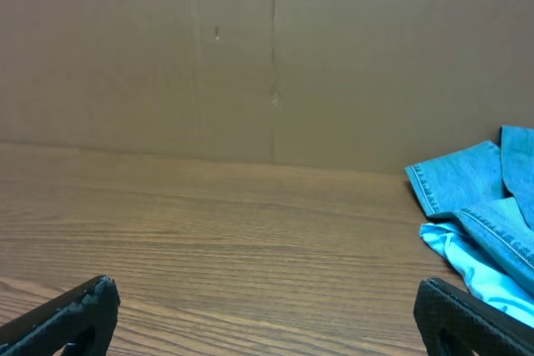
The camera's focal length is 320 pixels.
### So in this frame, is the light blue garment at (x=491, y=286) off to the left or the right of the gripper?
Right.

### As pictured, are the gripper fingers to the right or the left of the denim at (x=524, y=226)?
Left.

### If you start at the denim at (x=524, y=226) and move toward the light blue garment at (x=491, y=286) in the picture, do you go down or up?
Down.

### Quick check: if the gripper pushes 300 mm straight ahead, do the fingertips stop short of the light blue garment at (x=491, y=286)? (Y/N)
N.

